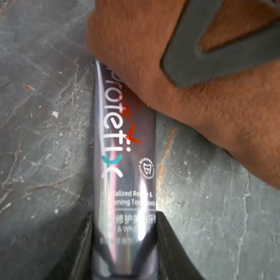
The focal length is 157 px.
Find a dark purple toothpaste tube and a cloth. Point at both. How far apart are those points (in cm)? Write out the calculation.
Dark purple toothpaste tube: at (124, 158), depth ≈ 8.7 cm
Cloth: at (213, 121), depth ≈ 7.8 cm
Offset in the image plane ≈ 4.8 cm
Depth offset = 8.7 − 7.8 = 0.9 cm
Total distance = √(offset in the image plane² + depth offset²) = √(4.8² + 0.9²) = 4.9 cm
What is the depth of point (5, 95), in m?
0.10
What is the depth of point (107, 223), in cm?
7.9
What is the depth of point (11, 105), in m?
0.10
